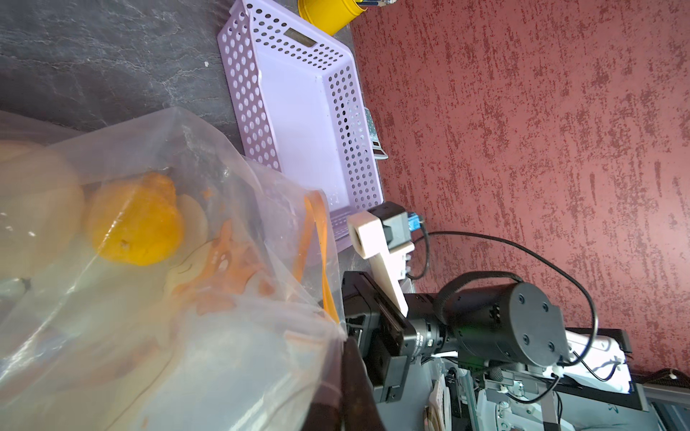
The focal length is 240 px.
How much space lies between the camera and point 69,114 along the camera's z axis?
220 millimetres

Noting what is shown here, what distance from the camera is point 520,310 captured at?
7.84 inches

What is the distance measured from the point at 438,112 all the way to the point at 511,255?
39.4 cm

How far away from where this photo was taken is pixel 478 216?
0.64m

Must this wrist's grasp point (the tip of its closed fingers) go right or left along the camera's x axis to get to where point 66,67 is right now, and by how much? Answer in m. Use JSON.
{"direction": "left", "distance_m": 0.255}

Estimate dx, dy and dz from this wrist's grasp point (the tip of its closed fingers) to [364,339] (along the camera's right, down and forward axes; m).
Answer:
(0.019, 0.054, 0.122)

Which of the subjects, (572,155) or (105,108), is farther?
(572,155)

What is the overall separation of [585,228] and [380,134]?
1.766 ft

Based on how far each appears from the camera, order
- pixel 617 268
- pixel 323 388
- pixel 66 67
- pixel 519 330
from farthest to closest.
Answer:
1. pixel 617 268
2. pixel 66 67
3. pixel 519 330
4. pixel 323 388

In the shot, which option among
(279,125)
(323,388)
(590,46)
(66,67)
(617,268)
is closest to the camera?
(323,388)

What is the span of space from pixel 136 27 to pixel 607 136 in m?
0.79

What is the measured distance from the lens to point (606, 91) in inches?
18.71

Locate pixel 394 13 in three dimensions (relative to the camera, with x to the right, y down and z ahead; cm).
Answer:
(14.2, -51.7, 66.6)

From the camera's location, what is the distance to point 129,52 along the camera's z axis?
0.26 m

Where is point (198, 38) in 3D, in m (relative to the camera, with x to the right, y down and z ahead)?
(-0.194, -0.221, 0.325)

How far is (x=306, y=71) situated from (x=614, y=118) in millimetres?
616

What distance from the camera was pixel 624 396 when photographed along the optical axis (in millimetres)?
314

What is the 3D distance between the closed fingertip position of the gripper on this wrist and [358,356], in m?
0.01

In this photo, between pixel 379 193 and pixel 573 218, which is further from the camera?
pixel 573 218

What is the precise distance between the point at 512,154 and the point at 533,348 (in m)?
0.52

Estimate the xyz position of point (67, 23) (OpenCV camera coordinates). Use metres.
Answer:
(-0.259, -0.168, 0.227)

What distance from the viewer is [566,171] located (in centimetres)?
52.9

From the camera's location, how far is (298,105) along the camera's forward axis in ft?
1.51

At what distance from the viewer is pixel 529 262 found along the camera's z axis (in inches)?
23.49

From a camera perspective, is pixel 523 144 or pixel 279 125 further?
pixel 523 144

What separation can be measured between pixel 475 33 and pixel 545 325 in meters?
0.63

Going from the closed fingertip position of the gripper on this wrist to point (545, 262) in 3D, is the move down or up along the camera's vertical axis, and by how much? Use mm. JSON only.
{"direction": "down", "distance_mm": 55}
